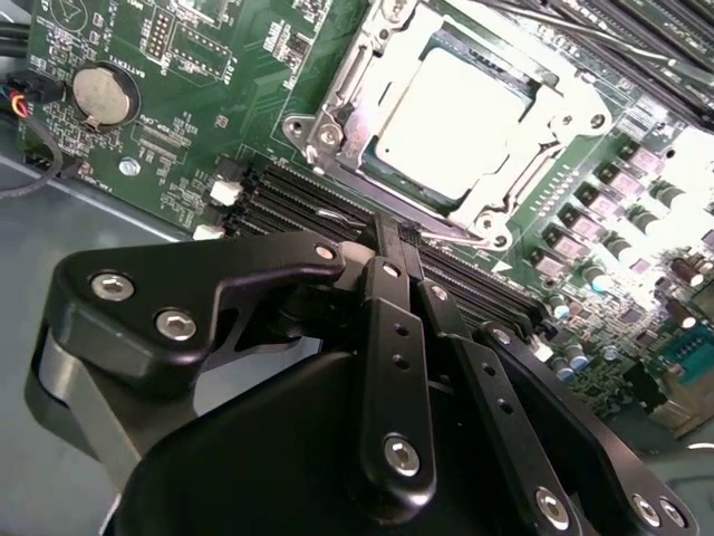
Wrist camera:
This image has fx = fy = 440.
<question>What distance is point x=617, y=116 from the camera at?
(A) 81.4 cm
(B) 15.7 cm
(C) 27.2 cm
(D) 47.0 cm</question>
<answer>(B)</answer>
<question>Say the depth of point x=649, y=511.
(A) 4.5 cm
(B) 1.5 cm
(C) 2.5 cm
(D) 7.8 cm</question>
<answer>(D)</answer>
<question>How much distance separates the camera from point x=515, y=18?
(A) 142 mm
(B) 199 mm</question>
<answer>(A)</answer>
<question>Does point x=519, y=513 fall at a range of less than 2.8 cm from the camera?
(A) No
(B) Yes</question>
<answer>(A)</answer>
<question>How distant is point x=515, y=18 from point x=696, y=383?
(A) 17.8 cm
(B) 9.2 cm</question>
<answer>(A)</answer>
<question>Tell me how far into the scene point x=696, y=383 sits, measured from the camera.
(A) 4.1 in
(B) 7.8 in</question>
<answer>(B)</answer>
